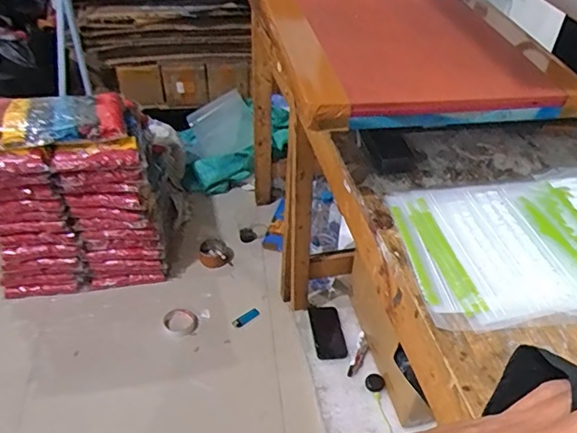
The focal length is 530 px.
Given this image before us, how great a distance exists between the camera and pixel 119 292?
5.011 ft

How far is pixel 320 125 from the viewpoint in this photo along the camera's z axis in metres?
0.611

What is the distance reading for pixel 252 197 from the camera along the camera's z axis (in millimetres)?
1850

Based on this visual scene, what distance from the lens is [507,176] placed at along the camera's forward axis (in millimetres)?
769

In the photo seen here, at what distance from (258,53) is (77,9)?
0.524 m

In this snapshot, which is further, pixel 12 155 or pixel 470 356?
pixel 12 155

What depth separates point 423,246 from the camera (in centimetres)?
62.4

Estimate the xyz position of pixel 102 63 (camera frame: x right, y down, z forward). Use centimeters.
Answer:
(-56.8, -46.7, 178.4)

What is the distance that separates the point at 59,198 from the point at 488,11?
1.074 m

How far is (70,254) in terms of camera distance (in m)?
1.416

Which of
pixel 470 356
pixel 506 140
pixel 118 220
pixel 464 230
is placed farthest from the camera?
pixel 118 220

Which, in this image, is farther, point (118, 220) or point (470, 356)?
point (118, 220)

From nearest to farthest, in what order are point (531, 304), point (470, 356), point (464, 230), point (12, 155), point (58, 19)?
point (470, 356), point (531, 304), point (464, 230), point (12, 155), point (58, 19)

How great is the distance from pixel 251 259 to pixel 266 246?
7.5 centimetres

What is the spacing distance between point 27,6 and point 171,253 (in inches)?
30.31

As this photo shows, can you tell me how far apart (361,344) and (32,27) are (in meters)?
1.254

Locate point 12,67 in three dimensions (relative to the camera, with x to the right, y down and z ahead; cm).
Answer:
(-72.6, -38.9, 155.7)

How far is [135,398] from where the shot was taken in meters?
1.294

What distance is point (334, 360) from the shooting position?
1.299 m

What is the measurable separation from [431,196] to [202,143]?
1.350 meters

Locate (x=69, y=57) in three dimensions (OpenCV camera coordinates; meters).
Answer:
(-0.652, -0.471, 1.748)

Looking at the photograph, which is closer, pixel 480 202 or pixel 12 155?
pixel 480 202

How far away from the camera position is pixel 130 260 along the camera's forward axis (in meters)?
1.483
